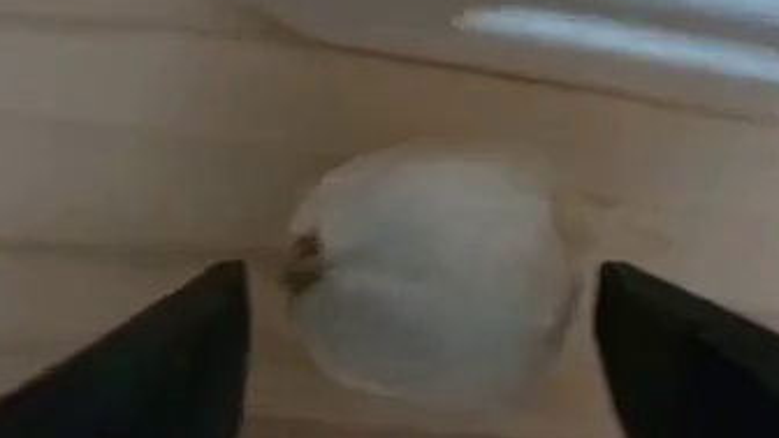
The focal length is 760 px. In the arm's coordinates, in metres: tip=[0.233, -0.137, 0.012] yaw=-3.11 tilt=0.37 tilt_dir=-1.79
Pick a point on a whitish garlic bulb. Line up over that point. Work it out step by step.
Whitish garlic bulb: at (432, 272)
Spot straight below the gripper: (433, 292)
Error right in the image ≈ -0.001 m
Error up in the image ≈ 0.004 m
Image right, in the arm's axes = (cos(yaw), sin(yaw)) = (cos(-3.11), sin(-3.11)) = (-1.000, -0.032)
Image up, in the arm's axes = (-sin(yaw), cos(yaw)) = (0.032, -1.000)
Move = error right × image right + error up × image up = -0.001 × (-1.000, -0.032) + 0.004 × (0.032, -1.000) = (0.001, -0.004) m
Target = tip + move = (0.233, -0.137) + (0.001, -0.004) = (0.234, -0.141) m
Length of the move = √(0.001² + (-0.004)²) = 0.004 m
Lined up already (within 0.02 m)? 0.004 < 0.02, so yes
